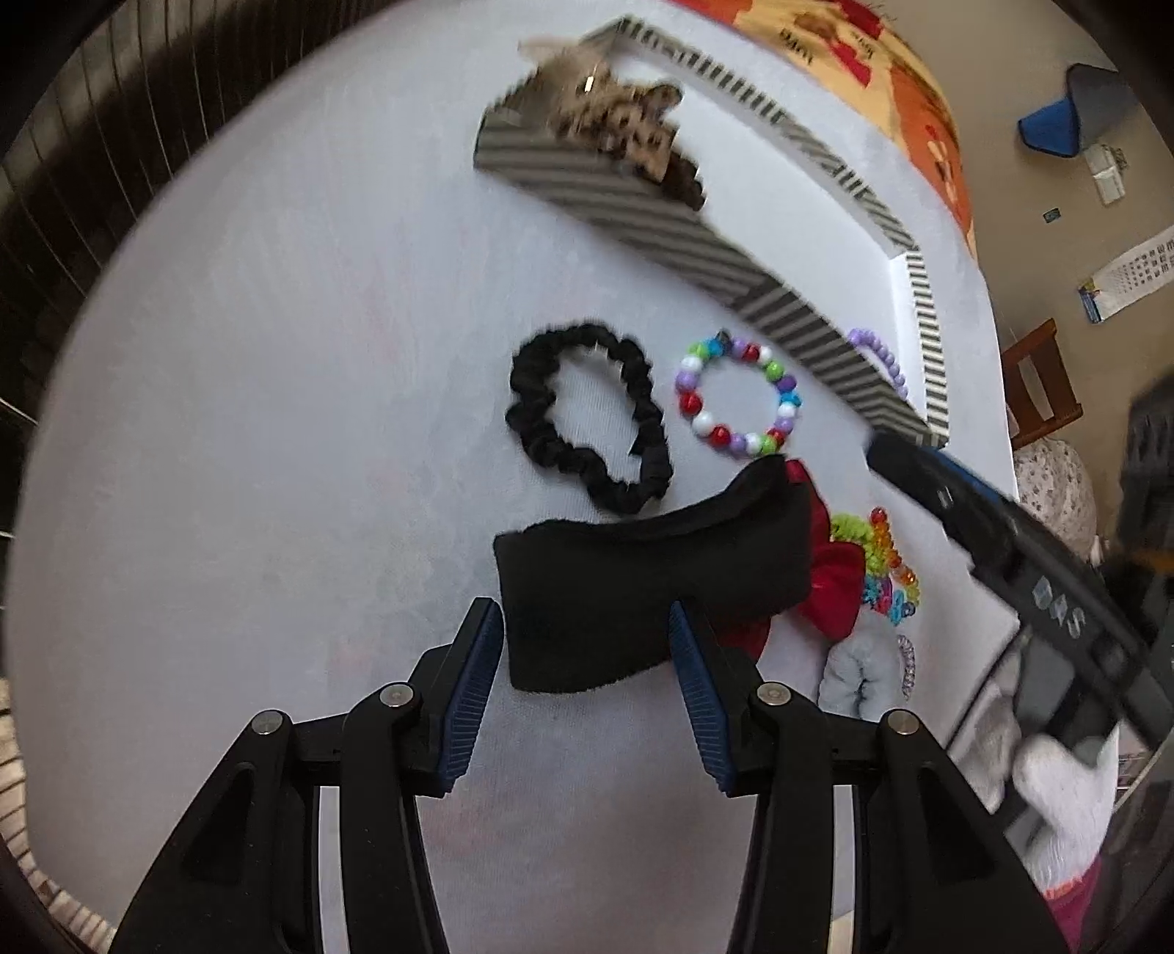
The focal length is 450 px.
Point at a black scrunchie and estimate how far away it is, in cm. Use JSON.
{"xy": [536, 362], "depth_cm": 14.9}
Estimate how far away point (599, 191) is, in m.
0.164
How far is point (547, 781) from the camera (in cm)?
13.4
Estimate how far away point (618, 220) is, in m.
0.178
